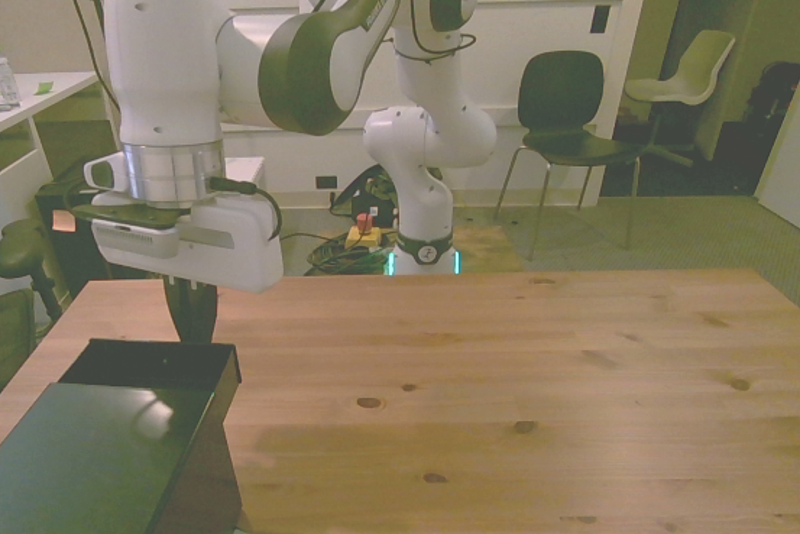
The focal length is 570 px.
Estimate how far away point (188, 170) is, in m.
0.467
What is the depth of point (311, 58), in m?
0.451
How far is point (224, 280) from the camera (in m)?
0.503
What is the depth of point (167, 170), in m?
0.462
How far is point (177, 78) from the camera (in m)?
0.437
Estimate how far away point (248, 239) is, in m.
0.474
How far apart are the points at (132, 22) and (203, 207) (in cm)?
14.4
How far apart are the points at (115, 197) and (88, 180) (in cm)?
2.9
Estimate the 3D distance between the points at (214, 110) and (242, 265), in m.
0.132
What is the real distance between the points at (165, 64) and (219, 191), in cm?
10.5
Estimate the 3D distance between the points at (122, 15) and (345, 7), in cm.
18.6
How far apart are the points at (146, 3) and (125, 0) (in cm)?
1.7
